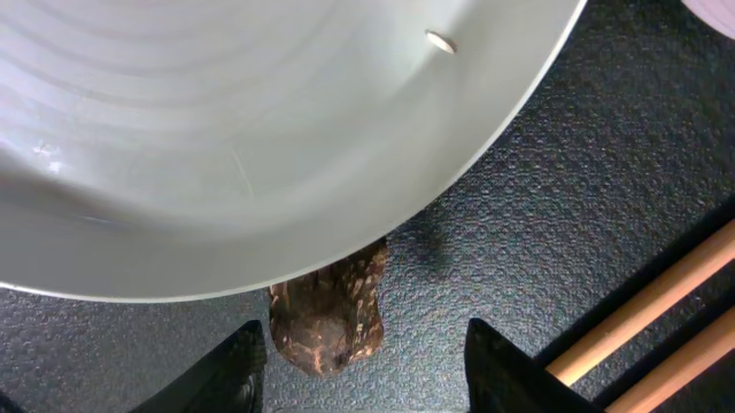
How far are the round black tray at <597, 162> and the small dark scrap at <327, 319> from each other?
8.2 centimetres
The round white plate at <231, 127> and pixel <481, 109>: distance?
6.2 centimetres
How far are pixel <173, 371> and pixel <320, 371> from each other?
6.0 centimetres
Looking at this photo, what's the depth of the round white plate at <231, 127>?
9.5 centimetres
What's the distance to pixel <481, 109> from the camera position?
8.3 centimetres
The round black tray at <597, 162> — depth?
9.9 centimetres
Tell me the distance from the camera to pixel <171, 205>.
10.1 centimetres
